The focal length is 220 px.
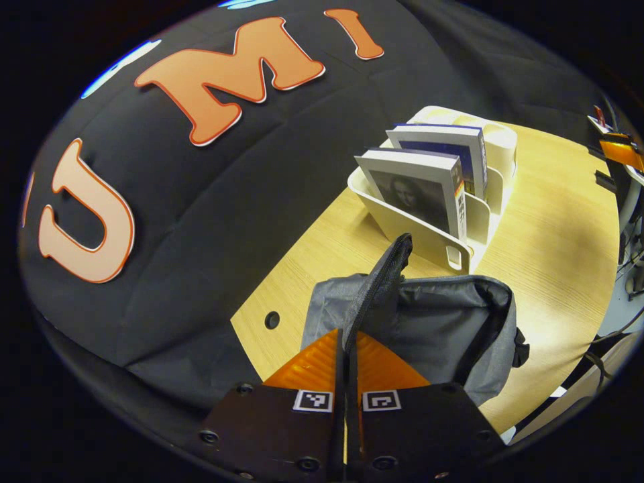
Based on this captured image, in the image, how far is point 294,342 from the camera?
46.4 centimetres

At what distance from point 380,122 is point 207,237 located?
665 millimetres

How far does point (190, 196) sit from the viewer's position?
38.7cm

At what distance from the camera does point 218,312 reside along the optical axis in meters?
0.590

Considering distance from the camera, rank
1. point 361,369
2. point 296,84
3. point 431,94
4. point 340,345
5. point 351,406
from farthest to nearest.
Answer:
point 431,94
point 296,84
point 340,345
point 361,369
point 351,406

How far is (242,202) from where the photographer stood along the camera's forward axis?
482mm

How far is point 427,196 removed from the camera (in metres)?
0.272

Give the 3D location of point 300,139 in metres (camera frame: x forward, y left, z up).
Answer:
(0.485, 0.058, 0.290)

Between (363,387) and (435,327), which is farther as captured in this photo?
(435,327)

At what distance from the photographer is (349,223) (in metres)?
0.601

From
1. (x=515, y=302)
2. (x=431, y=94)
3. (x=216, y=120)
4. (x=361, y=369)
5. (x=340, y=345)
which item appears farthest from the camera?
(x=431, y=94)

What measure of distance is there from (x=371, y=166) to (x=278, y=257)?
44.7 centimetres

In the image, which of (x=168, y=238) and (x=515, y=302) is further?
(x=168, y=238)

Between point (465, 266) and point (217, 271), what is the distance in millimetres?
573

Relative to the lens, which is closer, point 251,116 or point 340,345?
point 340,345

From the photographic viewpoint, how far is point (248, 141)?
0.404 metres

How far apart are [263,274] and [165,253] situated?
32.0 centimetres

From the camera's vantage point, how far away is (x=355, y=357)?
98mm

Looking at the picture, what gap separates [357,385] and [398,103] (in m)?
0.852

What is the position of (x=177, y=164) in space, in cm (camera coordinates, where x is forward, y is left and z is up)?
(32.9, 29.1, 17.3)

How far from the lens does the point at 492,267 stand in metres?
0.308

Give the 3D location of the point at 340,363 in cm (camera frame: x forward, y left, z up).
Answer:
(9.3, -0.8, -7.1)

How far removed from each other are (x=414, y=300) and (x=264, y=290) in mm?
455
